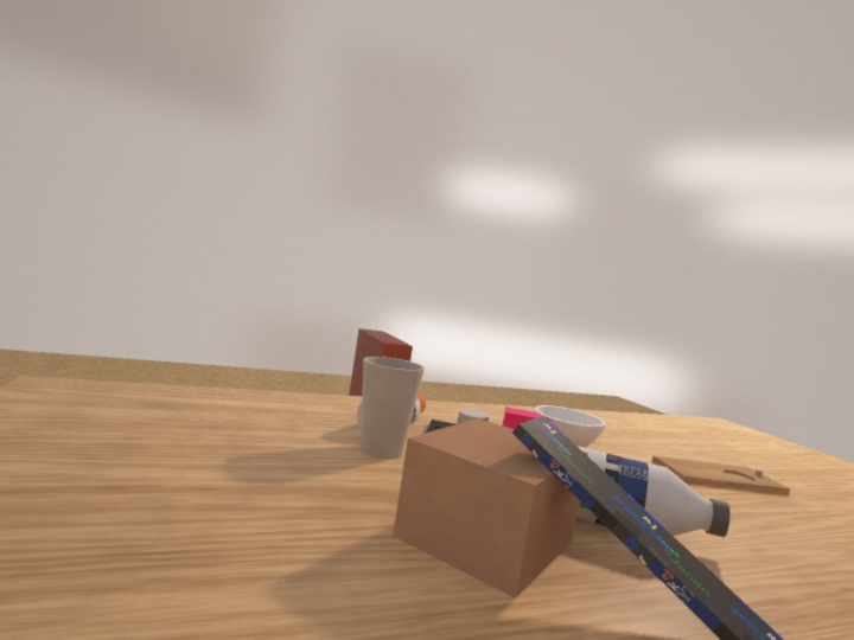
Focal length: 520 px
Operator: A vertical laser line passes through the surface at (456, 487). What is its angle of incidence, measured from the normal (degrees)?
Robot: 90°.
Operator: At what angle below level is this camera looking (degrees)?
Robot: 4°.
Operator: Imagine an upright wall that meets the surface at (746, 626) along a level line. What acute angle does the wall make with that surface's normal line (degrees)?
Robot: 28°.
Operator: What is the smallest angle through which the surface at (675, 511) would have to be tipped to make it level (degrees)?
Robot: 81°.
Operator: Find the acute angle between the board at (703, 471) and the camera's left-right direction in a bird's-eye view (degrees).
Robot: 6°.
